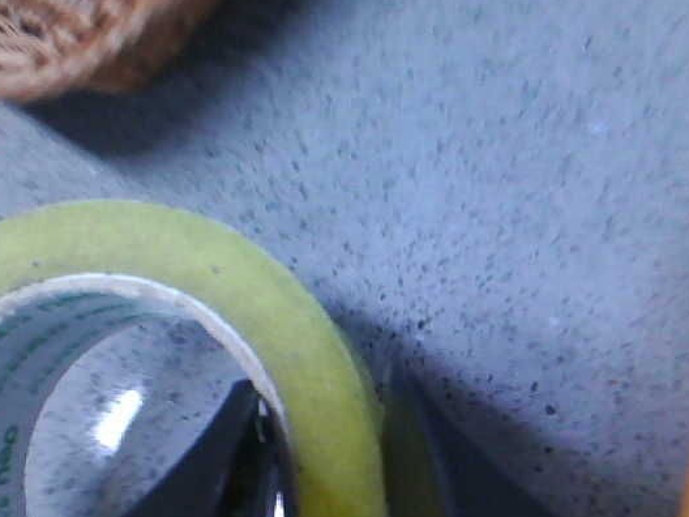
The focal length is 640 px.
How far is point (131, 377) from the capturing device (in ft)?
0.702

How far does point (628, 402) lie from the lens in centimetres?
19.9

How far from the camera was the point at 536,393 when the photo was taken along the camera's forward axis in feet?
0.662

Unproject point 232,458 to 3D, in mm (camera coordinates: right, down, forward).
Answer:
(-15, 27, 86)

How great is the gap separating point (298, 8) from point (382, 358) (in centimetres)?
14.9

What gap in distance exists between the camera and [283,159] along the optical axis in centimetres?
23.9

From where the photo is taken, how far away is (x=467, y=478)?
0.264ft

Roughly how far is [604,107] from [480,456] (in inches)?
7.28

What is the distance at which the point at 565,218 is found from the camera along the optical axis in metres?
0.221

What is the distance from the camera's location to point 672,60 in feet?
0.786

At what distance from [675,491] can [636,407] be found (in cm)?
2.4

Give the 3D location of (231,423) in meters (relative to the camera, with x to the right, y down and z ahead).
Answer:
(-0.017, 0.024, 0.095)

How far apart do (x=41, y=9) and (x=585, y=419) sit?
253 millimetres

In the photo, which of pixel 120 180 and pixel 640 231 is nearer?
pixel 640 231

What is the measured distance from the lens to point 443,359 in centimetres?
20.8

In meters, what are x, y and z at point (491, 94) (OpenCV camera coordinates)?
(0.054, -0.061, 0.241)

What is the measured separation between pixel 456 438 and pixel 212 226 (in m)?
0.057

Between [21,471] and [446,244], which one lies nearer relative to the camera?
[21,471]

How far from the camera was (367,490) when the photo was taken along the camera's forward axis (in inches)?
4.11

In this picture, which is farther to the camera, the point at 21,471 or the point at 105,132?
the point at 105,132

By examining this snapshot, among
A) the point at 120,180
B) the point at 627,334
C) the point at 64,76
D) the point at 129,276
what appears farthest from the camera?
the point at 120,180

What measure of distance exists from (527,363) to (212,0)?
6.80 inches

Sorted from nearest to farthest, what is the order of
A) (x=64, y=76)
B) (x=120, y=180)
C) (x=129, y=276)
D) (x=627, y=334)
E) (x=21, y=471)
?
1. (x=129, y=276)
2. (x=21, y=471)
3. (x=64, y=76)
4. (x=627, y=334)
5. (x=120, y=180)
